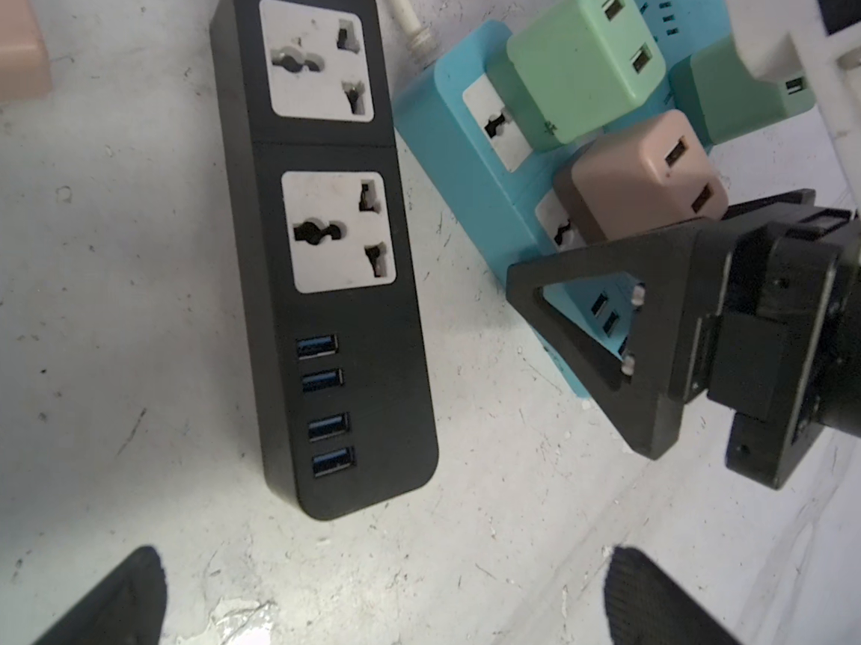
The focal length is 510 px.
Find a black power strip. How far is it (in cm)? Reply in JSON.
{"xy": [304, 100], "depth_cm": 15.4}
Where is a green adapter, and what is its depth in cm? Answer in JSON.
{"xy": [578, 69], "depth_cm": 16.0}
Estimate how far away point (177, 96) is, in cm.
16.5
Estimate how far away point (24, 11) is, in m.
0.12
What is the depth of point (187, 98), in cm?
16.7
